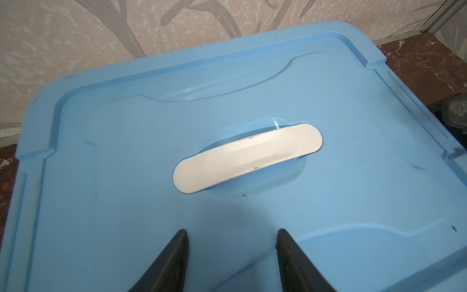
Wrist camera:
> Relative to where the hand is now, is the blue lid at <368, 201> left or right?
right
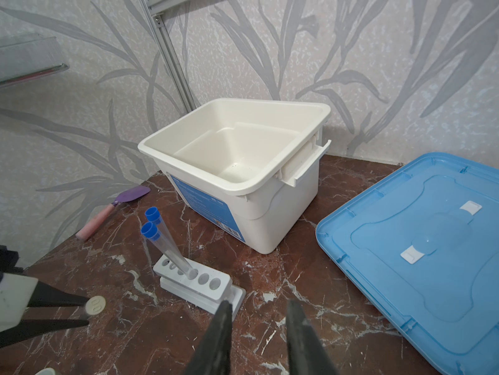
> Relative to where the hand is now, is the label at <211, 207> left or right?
left
